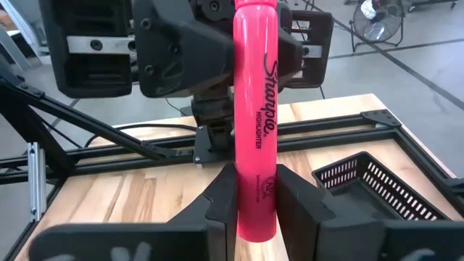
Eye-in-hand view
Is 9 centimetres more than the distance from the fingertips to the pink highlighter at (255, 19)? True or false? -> true
